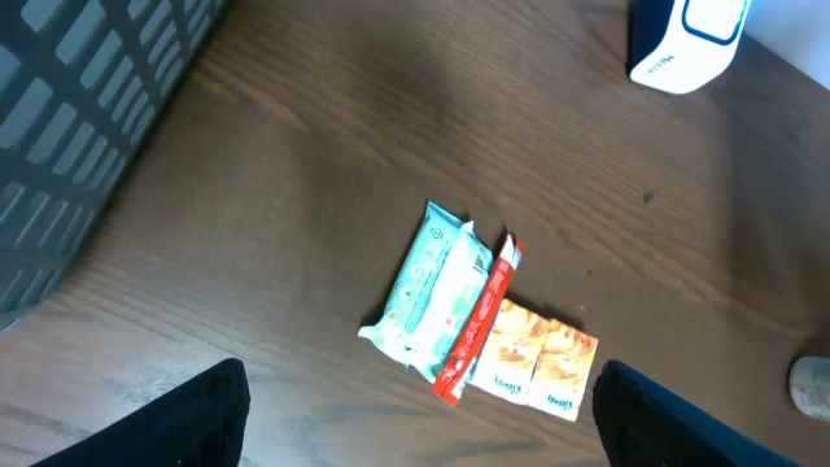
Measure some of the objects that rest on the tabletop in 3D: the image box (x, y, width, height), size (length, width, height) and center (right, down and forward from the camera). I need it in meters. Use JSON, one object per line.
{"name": "red stick packet", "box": [433, 234, 92, 172], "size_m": [0.146, 0.025, 0.032], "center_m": [0.054, 0.067, 0.352]}
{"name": "light blue tissue packet", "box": [358, 202, 135, 181], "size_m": [0.124, 0.069, 0.026], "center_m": [0.013, 0.045, 0.344]}

